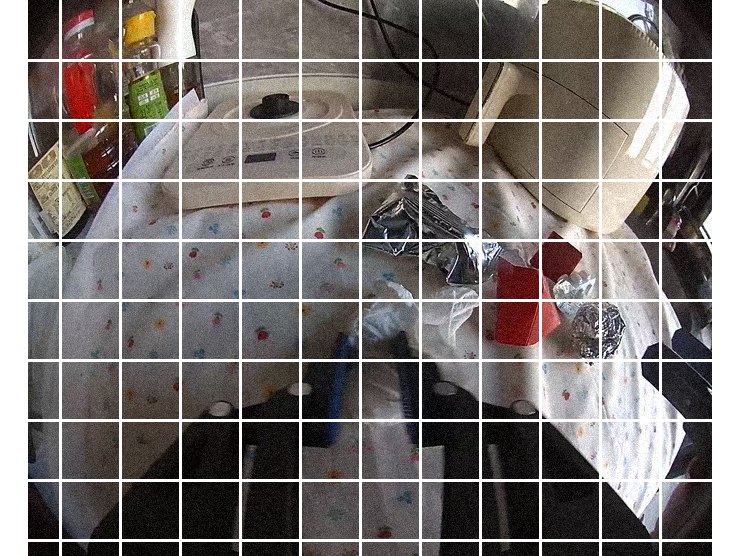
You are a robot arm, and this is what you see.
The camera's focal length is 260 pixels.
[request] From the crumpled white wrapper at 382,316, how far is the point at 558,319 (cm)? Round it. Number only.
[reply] 11
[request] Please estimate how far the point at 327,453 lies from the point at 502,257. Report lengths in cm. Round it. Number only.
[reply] 14
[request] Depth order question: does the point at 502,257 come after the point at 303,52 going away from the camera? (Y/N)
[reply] N.
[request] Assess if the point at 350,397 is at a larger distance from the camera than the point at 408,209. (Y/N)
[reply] N.
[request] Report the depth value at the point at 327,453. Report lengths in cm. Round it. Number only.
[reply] 10
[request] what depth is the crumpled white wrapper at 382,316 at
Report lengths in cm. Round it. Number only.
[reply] 12
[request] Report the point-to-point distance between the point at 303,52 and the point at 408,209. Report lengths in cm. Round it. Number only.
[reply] 29
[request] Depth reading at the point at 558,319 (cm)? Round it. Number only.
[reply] 13
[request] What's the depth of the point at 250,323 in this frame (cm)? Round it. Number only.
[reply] 13
